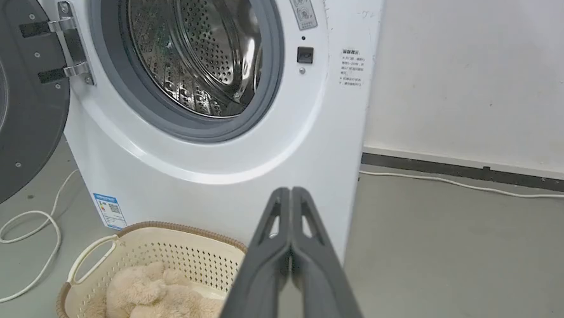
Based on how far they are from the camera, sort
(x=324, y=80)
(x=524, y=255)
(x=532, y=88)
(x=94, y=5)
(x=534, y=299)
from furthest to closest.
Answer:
(x=532, y=88)
(x=524, y=255)
(x=534, y=299)
(x=94, y=5)
(x=324, y=80)

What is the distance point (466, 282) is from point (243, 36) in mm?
805

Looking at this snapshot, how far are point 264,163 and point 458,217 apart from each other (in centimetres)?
62.2

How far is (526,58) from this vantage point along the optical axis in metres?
0.804

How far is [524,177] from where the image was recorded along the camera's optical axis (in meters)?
0.939

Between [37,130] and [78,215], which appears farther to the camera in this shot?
[78,215]

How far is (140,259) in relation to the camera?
0.643 meters

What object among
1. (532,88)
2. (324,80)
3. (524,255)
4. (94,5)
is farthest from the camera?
(532,88)

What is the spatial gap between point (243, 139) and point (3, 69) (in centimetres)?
38.0

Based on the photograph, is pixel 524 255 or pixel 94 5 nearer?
pixel 94 5

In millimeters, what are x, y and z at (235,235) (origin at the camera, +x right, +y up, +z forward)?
(-98, -162, 653)

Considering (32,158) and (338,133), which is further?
(32,158)

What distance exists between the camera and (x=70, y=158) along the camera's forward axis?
1158mm

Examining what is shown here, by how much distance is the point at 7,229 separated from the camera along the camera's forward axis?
0.837m

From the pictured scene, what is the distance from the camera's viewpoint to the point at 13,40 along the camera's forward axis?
47.0 cm

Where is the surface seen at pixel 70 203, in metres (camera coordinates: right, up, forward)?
(-0.643, -0.134, 0.931)

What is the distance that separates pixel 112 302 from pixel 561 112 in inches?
46.30

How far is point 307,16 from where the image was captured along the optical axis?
0.423 m

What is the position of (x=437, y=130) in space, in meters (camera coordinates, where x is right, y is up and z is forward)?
(0.477, 0.087, 0.958)

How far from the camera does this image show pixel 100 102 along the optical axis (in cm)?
60.5

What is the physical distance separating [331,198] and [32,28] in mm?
553

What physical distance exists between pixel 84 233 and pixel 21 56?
1.662ft

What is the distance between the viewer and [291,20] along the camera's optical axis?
0.432 metres
